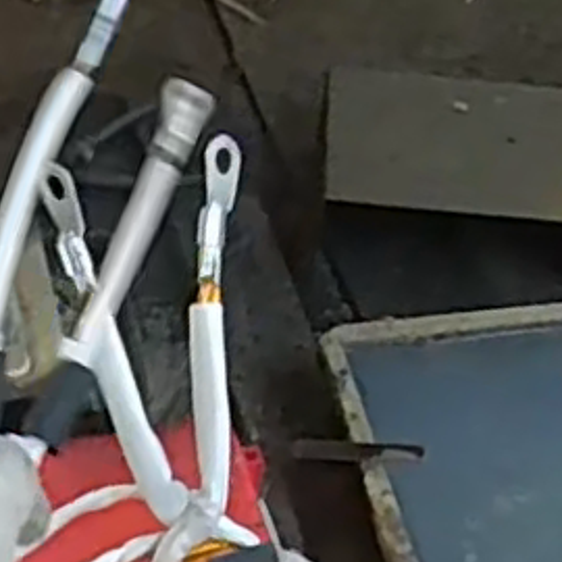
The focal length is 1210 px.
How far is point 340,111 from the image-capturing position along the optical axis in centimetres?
86.6

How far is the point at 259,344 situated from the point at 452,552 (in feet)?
0.764

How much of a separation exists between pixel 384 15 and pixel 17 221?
2.670 feet

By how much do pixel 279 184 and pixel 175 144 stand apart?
500mm

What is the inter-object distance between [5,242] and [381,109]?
1.811 ft

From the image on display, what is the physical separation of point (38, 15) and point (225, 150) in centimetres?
63.4

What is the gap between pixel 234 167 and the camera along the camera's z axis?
0.478 meters

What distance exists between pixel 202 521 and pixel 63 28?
672 mm

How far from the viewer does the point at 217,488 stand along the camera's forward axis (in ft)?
1.510

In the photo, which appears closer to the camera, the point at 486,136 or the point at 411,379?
the point at 411,379

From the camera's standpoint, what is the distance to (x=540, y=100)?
910 mm

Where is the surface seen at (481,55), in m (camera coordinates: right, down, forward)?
(0.176, -0.196, 1.104)

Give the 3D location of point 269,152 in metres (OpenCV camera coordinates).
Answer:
(-0.010, -0.101, 0.983)

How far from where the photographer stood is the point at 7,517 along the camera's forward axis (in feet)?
1.154

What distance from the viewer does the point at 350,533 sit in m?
0.719

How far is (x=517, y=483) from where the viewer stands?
0.689 meters

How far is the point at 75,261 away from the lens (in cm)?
45.4

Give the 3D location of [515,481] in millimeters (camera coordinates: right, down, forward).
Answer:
(134, 115, 690)

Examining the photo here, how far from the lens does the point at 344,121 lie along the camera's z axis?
85.8cm
